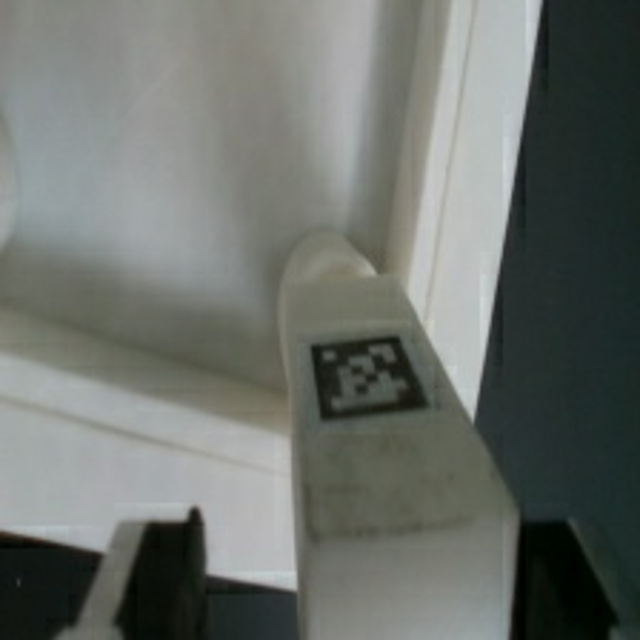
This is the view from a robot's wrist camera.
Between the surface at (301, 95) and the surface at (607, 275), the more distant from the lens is the surface at (607, 275).
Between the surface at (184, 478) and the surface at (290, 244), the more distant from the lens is the surface at (290, 244).
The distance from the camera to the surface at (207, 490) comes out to 0.133 meters.
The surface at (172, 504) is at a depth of 0.132 meters.
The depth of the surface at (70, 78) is 0.137 meters.
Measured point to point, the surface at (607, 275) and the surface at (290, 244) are 0.129 meters apart.
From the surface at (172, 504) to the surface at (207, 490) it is 0.010 meters.
